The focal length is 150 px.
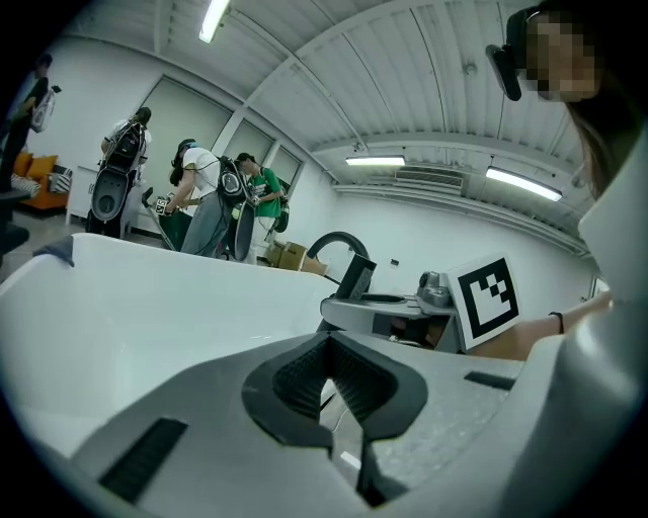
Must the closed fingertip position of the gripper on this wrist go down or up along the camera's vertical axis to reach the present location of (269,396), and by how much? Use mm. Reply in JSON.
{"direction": "down", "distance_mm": 30}

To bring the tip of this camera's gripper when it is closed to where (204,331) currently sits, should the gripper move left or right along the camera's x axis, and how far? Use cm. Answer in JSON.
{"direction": "left", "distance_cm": 70.5}

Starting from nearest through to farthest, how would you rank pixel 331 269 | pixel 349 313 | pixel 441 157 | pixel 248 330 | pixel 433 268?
pixel 349 313
pixel 248 330
pixel 441 157
pixel 433 268
pixel 331 269

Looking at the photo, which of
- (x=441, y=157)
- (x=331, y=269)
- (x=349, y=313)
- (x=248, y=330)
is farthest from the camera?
(x=331, y=269)

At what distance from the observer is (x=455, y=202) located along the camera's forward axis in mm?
2355

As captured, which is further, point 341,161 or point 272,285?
point 341,161

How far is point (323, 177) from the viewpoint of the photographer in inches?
156.32

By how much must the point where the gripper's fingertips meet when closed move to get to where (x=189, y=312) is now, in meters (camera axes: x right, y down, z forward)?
(-0.719, 0.233, 0.512)

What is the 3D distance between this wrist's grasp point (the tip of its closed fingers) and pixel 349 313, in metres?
0.043

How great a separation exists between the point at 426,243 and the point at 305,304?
9.953 feet

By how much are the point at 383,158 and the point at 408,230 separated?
1.719 metres

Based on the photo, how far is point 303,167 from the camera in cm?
345.1

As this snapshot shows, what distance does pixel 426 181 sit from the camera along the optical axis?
95.98 inches

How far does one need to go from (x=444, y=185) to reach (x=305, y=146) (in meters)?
3.048

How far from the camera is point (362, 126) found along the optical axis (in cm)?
212.6

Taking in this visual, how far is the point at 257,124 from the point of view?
237.6 cm

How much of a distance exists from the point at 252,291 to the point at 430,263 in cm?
336.6

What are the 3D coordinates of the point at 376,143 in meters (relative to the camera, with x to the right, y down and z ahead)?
(0.860, -1.953, 2.179)

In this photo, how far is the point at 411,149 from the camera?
2.151 meters

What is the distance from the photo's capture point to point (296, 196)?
3.593 meters

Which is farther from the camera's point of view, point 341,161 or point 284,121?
point 341,161

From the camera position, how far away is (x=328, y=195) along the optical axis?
14.077 feet

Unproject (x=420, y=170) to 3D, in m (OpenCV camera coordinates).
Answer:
(1.806, -1.660, 2.403)

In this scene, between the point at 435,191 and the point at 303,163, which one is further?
the point at 303,163

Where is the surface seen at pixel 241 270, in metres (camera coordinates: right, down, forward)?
(-0.481, 0.075, 0.811)

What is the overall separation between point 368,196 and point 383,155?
1.661 metres

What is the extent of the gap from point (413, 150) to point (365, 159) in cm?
90.0
